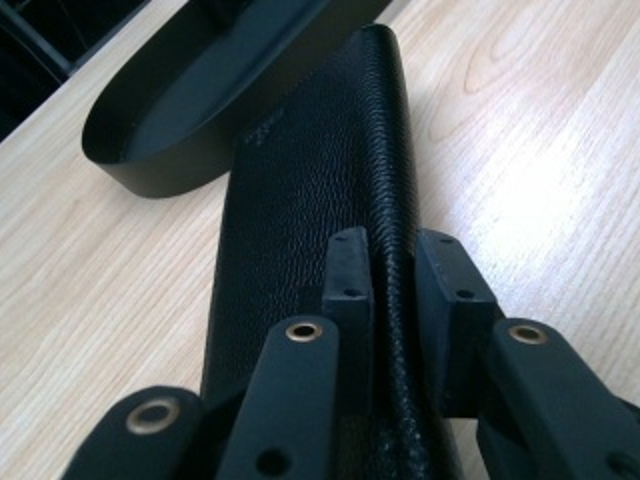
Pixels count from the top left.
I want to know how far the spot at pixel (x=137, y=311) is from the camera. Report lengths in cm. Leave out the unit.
21.6

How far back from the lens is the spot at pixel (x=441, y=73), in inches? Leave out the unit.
8.1

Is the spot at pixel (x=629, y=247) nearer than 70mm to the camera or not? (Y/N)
N.

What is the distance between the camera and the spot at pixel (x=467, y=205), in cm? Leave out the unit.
15.8

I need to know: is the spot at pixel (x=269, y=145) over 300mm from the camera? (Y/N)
N.

